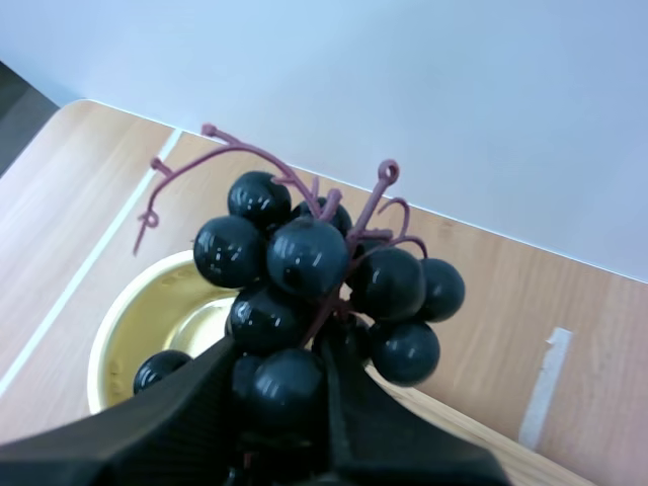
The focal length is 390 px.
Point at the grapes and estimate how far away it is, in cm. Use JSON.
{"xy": [315, 289], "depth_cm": 10.5}
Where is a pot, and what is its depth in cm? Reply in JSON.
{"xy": [153, 324], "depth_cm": 33.8}
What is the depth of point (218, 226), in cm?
11.1
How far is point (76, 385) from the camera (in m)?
0.38
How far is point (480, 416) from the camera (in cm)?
28.7
